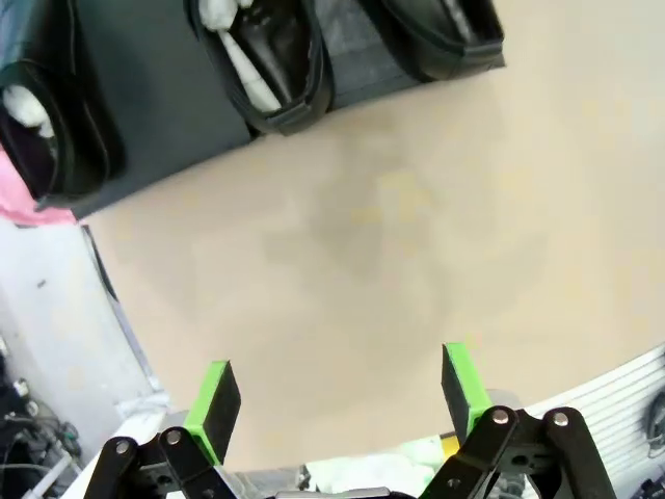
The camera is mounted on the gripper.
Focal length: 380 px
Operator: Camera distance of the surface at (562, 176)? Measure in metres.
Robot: 0.336 m.
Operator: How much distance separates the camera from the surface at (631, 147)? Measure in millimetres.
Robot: 318 mm.
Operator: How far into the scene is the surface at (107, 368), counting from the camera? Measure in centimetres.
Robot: 153.9 cm.
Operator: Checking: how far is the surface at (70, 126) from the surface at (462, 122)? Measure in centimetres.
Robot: 34.2 cm.
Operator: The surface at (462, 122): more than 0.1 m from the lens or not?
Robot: Yep.
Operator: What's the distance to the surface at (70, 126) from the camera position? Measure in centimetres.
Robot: 22.3 cm.
